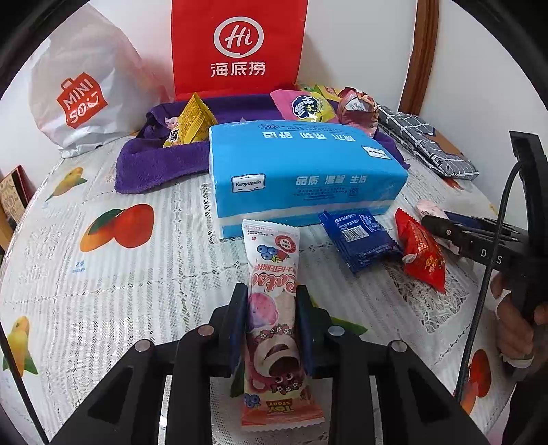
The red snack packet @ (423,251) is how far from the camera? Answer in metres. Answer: ~0.125 m
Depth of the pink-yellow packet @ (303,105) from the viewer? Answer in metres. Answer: ~0.227 m
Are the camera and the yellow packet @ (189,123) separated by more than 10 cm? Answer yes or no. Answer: yes
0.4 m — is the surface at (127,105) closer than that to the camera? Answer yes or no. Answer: yes
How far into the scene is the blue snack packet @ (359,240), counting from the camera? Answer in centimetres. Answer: ~14.1 cm
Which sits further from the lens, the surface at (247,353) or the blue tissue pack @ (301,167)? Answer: the blue tissue pack @ (301,167)
